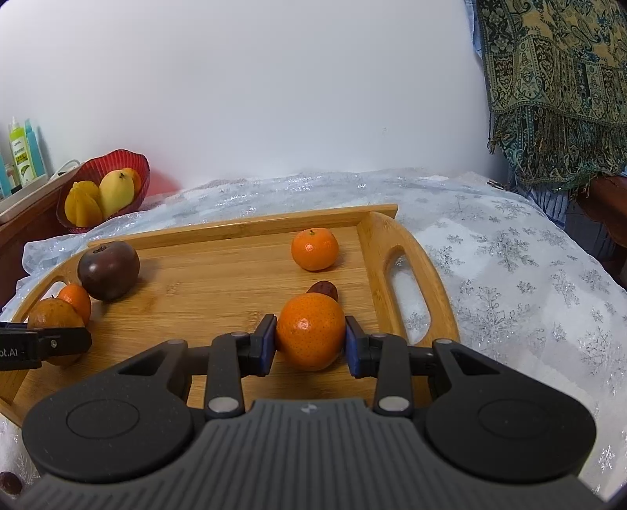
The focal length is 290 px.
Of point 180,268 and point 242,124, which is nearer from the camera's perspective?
point 180,268

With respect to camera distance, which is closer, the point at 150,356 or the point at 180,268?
the point at 150,356

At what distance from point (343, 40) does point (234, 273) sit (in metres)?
0.47

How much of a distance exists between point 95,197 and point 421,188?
535 mm

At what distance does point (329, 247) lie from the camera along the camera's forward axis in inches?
8.71

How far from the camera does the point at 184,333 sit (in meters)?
0.19

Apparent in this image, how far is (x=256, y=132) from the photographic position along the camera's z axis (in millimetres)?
546

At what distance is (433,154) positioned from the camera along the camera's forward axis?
55.3 cm

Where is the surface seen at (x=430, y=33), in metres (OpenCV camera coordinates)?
(0.232, -0.422, 0.416)

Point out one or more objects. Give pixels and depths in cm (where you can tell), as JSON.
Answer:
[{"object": "brown date", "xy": [323, 289]}, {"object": "bright mandarin", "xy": [310, 332], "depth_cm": 11.8}]

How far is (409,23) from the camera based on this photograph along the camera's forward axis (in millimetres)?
409

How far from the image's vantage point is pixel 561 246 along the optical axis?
24.0 centimetres

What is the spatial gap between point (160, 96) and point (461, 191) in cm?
60.4

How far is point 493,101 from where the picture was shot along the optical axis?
43.2 cm

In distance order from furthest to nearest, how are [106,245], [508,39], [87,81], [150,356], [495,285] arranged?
1. [87,81]
2. [508,39]
3. [106,245]
4. [495,285]
5. [150,356]

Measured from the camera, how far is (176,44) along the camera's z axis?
0.44 meters

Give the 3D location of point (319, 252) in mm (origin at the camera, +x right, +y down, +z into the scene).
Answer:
(7, 1, 220)

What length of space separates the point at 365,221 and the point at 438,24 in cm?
47.8
